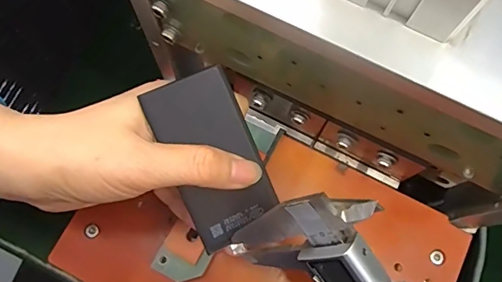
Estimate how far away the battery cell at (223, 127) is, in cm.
21.7
